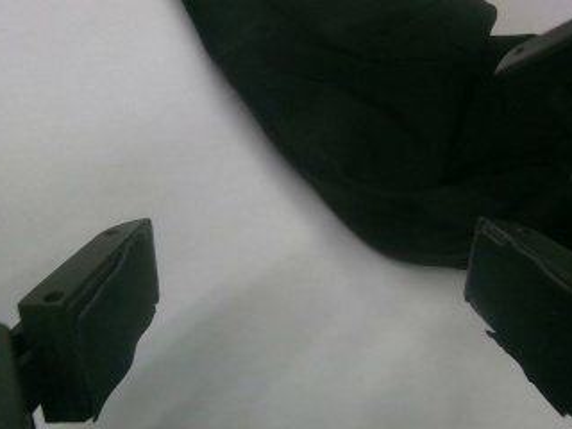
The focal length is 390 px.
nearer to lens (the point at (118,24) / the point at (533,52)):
The point at (533,52)
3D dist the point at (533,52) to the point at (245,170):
11.9 cm
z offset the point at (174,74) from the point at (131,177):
3.7 cm
